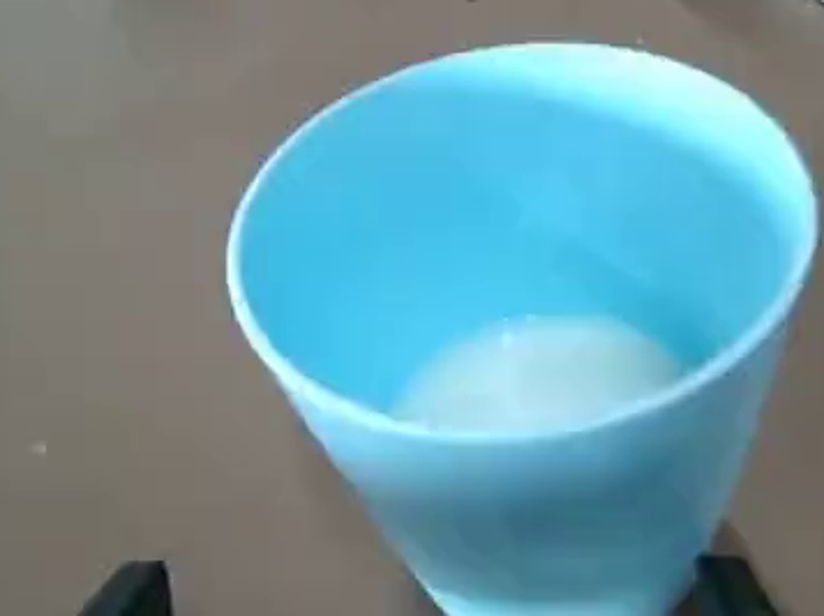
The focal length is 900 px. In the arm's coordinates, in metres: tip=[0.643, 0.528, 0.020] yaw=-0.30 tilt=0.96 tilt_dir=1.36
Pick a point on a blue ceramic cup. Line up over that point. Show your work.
Blue ceramic cup: at (527, 351)
Spot straight below the gripper: (451, 588)
Offset right in the picture: about 0.018 m
Offset up in the picture: about 0.038 m
Picture right, in the arm's axes = (cos(yaw), sin(yaw)) = (cos(-0.30), sin(-0.30)) = (0.955, -0.296)
Picture up, in the arm's axes = (-sin(yaw), cos(yaw)) = (0.296, 0.955)
Move = offset right * picture right + offset up * picture up = 0.018 * (0.955, -0.296) + 0.038 * (0.296, 0.955) = (0.028, 0.031) m
New position = tip + move = (0.643, 0.528) + (0.028, 0.031) = (0.671, 0.559) m
Length of the move = sqrt(0.028^2 + 0.031^2) = 0.042 m
Lined up to begin with (within 0.02 m)? 0.042 >= 0.02, so no
